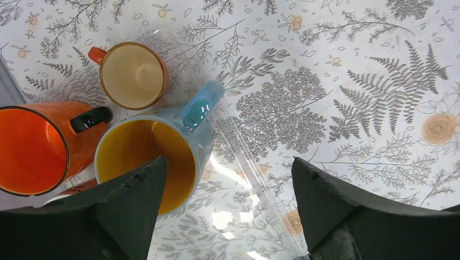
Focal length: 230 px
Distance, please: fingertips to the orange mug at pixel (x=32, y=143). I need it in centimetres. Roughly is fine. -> My estimate: 25 centimetres.
